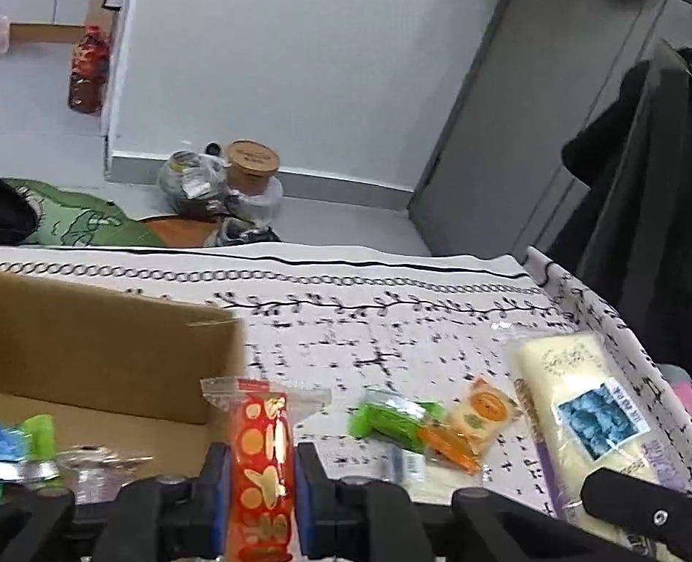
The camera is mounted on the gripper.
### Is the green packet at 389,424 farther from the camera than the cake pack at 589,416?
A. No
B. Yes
B.

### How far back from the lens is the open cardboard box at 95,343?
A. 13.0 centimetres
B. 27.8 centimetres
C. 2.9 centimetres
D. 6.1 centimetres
B.

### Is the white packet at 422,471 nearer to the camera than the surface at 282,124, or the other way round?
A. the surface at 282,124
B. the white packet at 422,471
B.

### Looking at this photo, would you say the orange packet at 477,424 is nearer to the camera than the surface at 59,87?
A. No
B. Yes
B.

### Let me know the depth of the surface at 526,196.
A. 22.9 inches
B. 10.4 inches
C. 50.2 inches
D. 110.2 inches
C.

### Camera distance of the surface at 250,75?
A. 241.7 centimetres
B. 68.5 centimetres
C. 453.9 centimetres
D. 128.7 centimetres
D.

